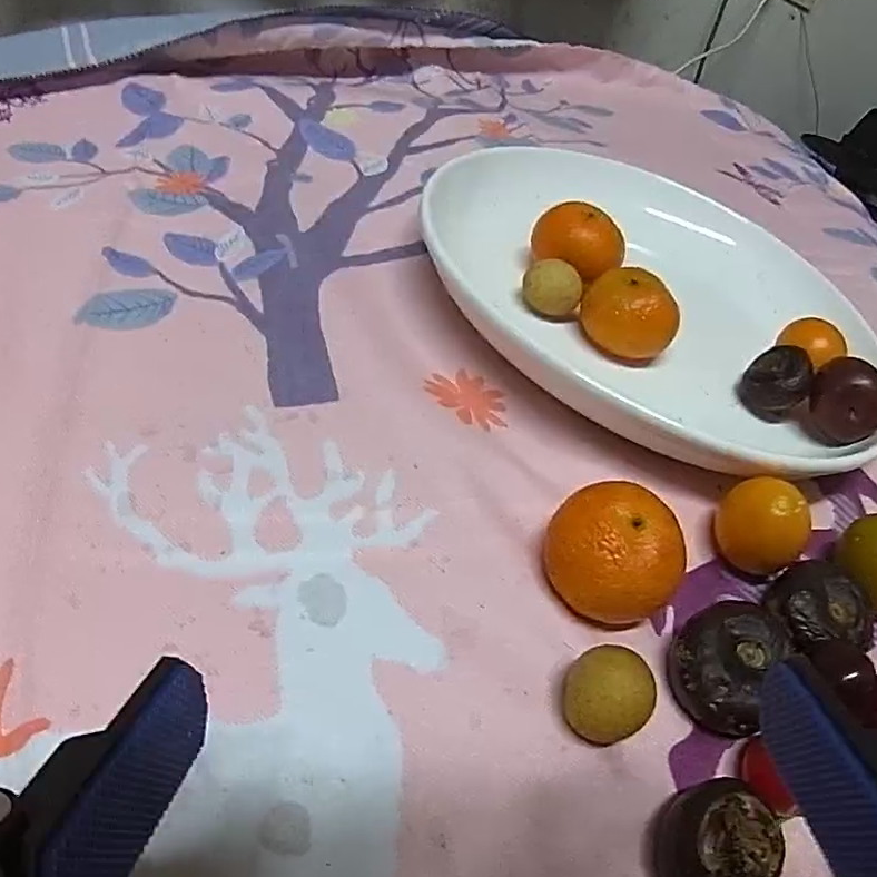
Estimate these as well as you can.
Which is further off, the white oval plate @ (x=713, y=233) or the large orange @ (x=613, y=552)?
the white oval plate
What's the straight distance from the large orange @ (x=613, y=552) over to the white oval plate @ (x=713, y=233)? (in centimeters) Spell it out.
twenty-nine centimetres
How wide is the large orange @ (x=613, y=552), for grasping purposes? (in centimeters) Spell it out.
four centimetres
